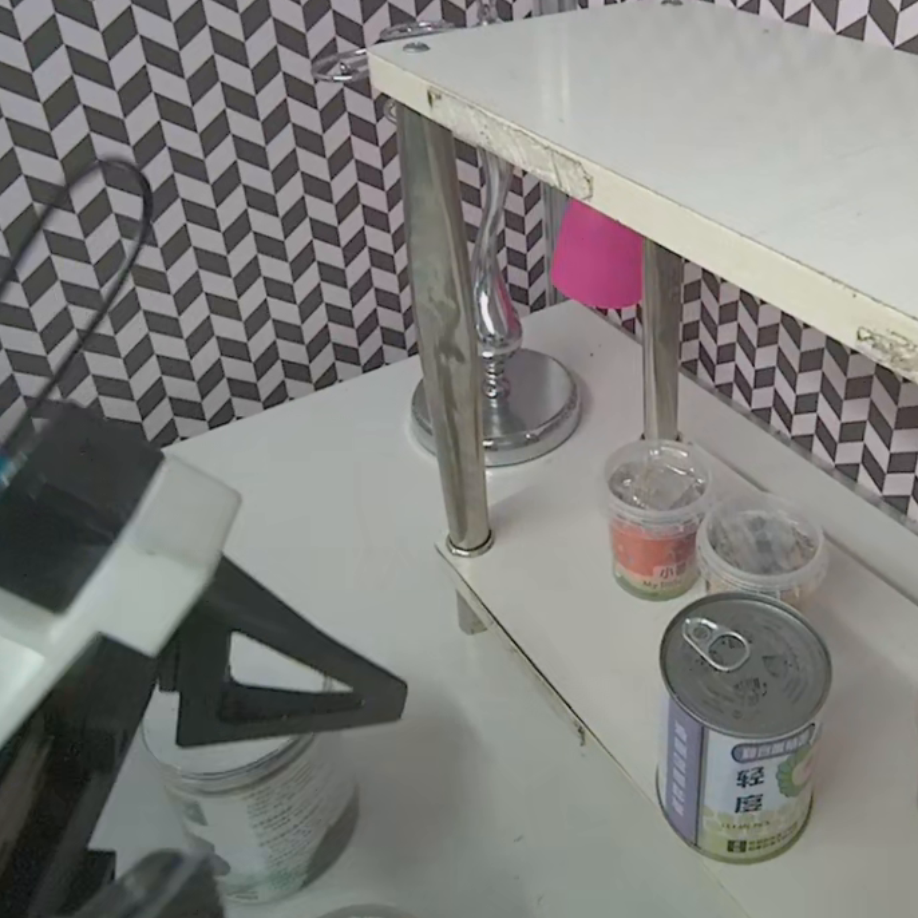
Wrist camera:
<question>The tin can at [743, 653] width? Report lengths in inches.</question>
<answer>2.5 in</answer>
